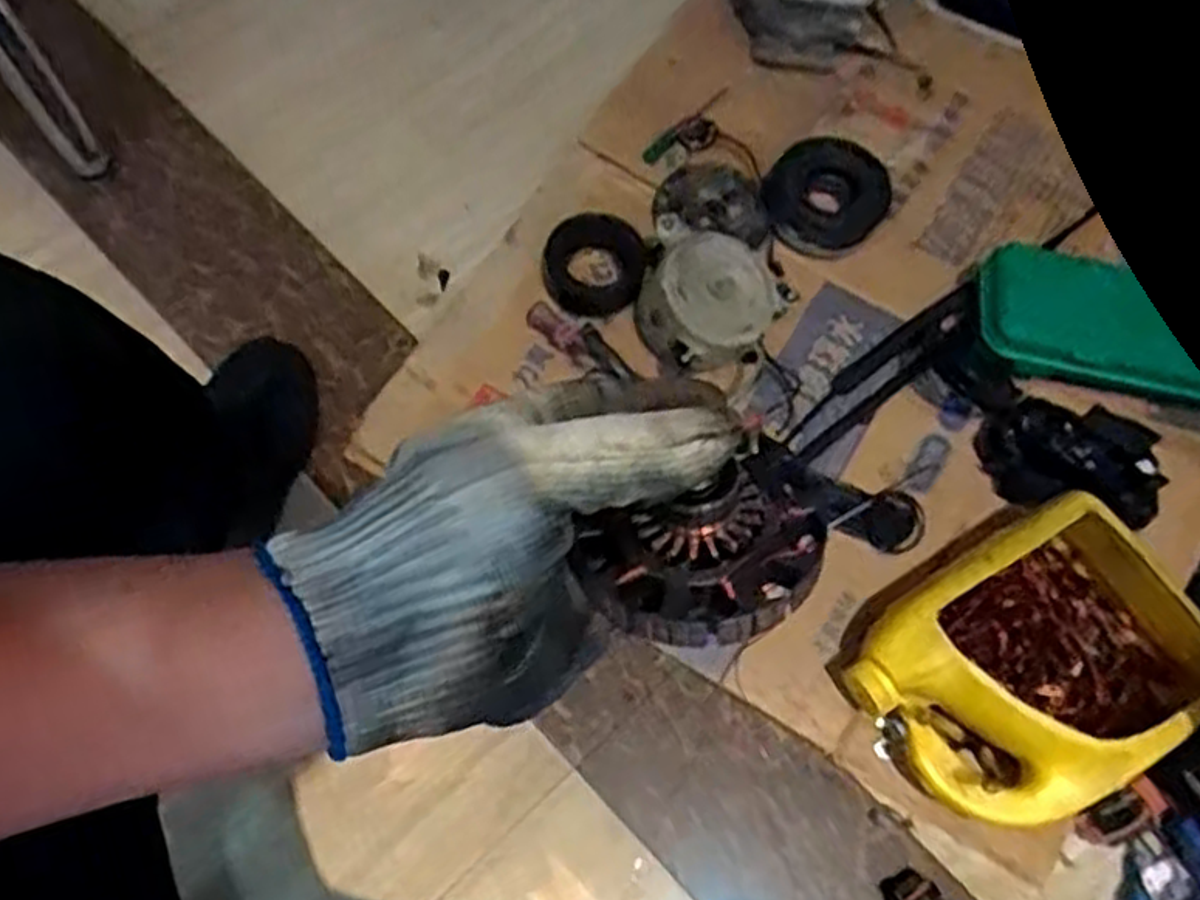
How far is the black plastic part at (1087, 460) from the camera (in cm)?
82.0
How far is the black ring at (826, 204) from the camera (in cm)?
95.3
